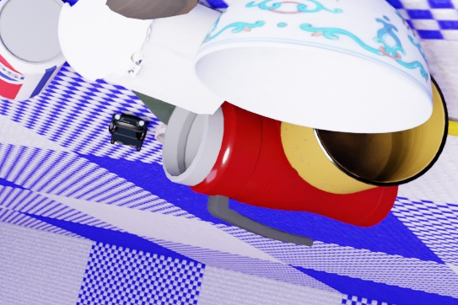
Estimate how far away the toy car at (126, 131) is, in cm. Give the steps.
Edges: (108, 125), (146, 135)
Physical span across the line of sight ≈ 4.7 cm
Span in pixels = √((146 - 108)² + (135 - 125)²) = 39 px
Focal length ≈ 770 px
Distance = focal length · physical span / span in pixels = 770 · 4.7 / 39 = 92.8 cm
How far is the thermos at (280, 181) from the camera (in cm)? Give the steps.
Edges: (162, 139), (390, 211)
Physical span across the line of sight ≈ 20.7 cm
Span in pixels = √((390 - 162)² + (211 - 139)²) = 239 px
Distance = focal length · physical span / span in pixels = 770 · 20.7 / 239 = 66.7 cm
